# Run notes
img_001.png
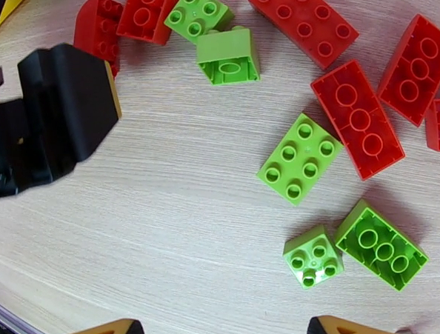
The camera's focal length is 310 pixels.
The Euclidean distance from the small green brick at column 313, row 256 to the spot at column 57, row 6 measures 29 cm.
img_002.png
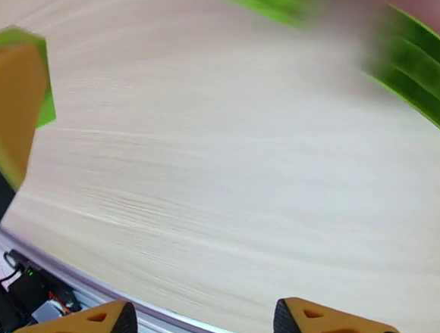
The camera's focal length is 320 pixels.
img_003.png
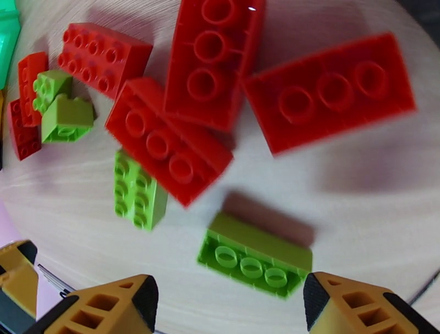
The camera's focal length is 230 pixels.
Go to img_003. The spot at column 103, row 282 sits 27 cm from the camera.
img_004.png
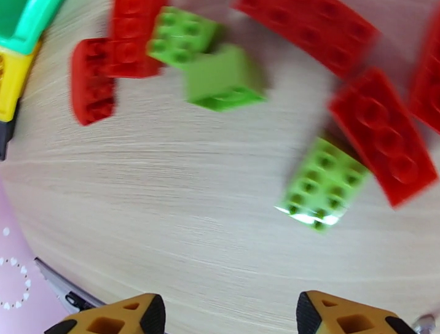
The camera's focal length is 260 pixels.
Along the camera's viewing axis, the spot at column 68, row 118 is 22 cm out.
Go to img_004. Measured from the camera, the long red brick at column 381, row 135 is 10 cm away.
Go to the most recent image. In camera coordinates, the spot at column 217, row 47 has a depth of 14 cm.
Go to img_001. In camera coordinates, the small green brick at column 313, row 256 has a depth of 18 cm.
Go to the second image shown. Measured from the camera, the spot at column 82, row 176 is 26 cm away.
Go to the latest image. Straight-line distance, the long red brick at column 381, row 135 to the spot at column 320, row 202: 5 cm.
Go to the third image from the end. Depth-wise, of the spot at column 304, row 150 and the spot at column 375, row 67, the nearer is the spot at column 375, row 67.
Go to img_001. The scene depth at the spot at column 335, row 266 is 18 cm.
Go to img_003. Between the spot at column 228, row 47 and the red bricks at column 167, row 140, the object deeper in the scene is the red bricks at column 167, row 140.
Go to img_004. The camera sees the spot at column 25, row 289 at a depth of 52 cm.
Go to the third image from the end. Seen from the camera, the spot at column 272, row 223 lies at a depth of 19 cm.
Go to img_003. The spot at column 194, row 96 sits 9 cm from the camera.
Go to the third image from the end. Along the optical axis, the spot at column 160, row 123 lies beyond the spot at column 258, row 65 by 4 cm.
